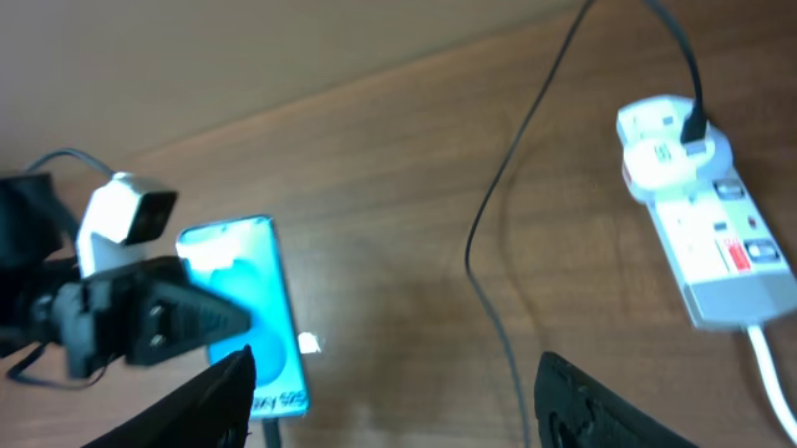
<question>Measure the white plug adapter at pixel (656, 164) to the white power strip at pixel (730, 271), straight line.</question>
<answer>That's roughly 9.3 cm.</answer>
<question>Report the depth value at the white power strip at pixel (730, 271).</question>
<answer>Approximately 29.0 cm.</answer>
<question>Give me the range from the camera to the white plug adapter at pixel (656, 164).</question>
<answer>31.4 cm, roughly.</answer>
